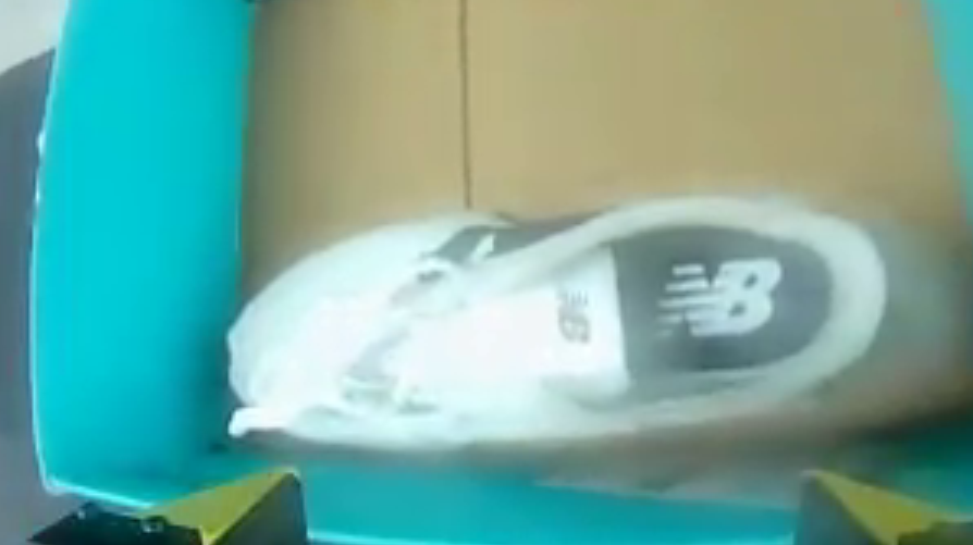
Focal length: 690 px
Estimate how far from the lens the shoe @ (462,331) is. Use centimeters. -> About 24.4 cm from the camera.
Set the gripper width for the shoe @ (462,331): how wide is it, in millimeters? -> 79 mm
